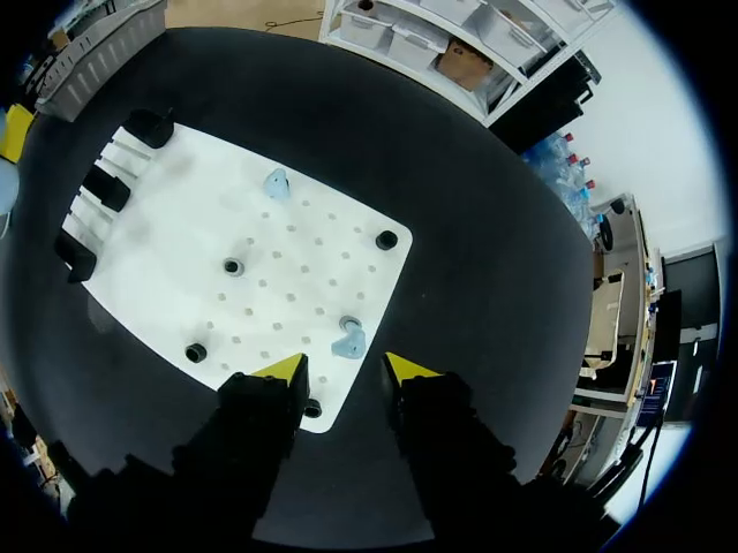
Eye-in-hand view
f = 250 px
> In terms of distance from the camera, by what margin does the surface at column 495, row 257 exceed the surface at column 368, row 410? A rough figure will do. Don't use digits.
two inches
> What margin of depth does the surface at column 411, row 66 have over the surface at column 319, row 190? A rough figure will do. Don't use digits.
thirty-four inches
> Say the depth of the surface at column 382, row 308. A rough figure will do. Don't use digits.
six inches
